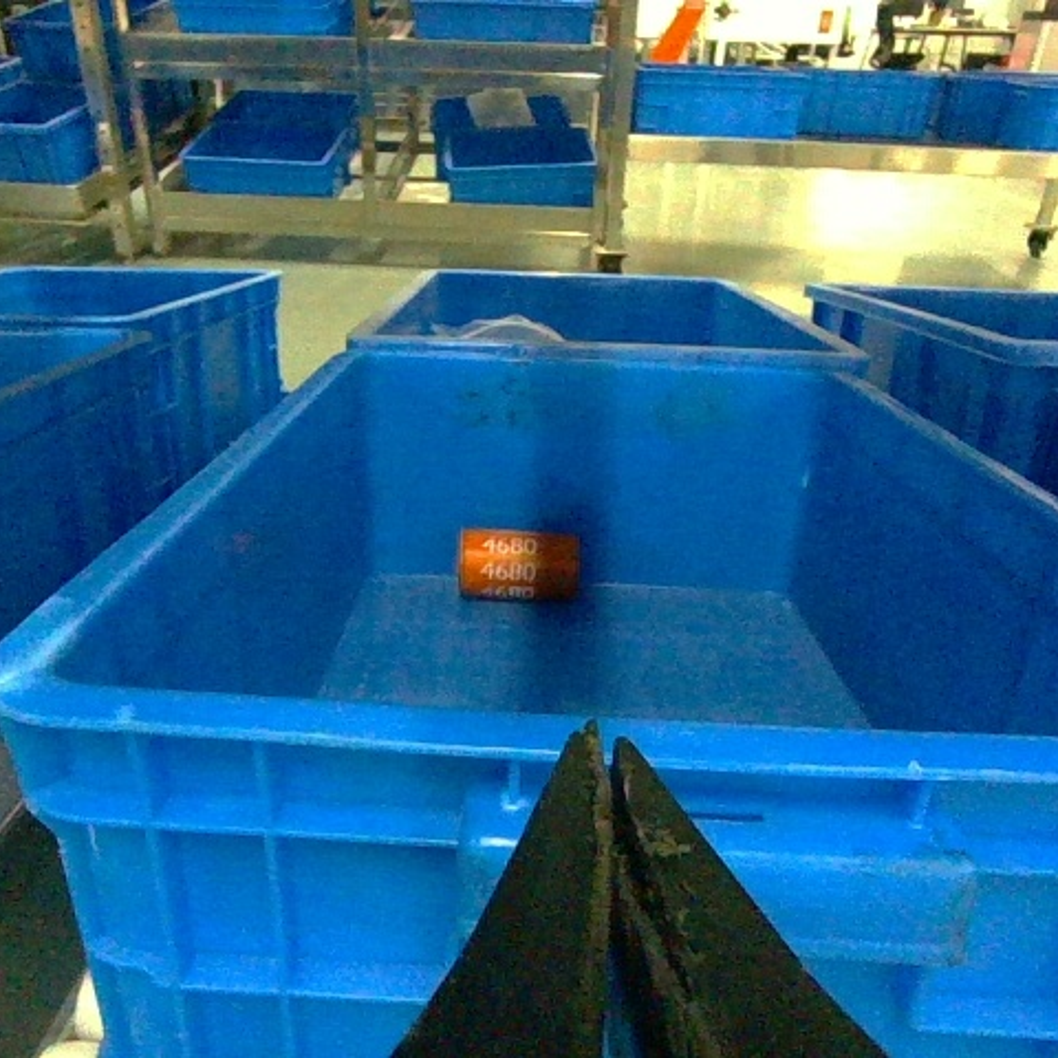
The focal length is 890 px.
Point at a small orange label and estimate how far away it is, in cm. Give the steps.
Position in the image: (503, 563)
Endpoints: (459, 565), (578, 565)
Apparent span = 578 - 459 = 119 px
Physical span ≈ 7.7 cm
Distance = focal length * physical span / apparent span = 890 * 7.7 / 119 = 57.6 cm
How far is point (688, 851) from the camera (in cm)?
7.9
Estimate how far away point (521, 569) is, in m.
0.575
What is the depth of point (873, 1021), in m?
0.216
